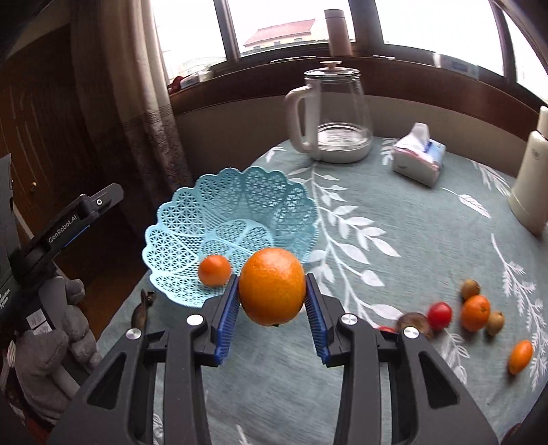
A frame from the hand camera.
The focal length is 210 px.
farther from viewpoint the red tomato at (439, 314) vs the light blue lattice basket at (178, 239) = the light blue lattice basket
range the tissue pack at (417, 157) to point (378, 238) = 188 mm
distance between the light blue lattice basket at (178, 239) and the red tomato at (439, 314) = 330 mm
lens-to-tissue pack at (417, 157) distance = 296 mm
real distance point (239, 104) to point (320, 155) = 452 mm
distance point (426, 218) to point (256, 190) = 262 mm
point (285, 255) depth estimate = 110 mm
